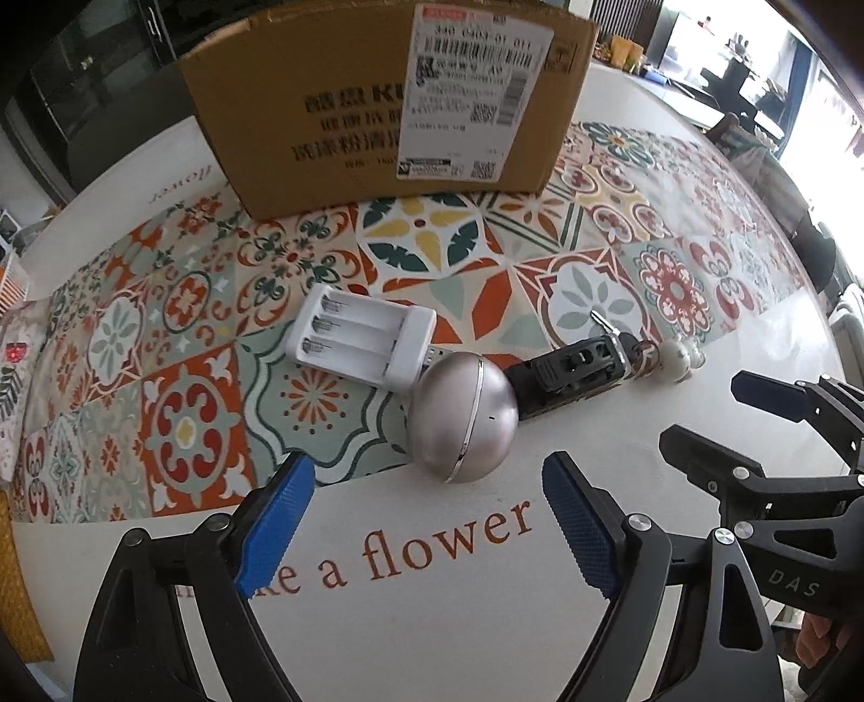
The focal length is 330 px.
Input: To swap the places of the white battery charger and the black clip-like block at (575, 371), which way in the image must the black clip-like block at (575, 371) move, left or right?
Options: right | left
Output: left
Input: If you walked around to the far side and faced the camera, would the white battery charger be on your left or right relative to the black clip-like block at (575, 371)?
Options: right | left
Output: right
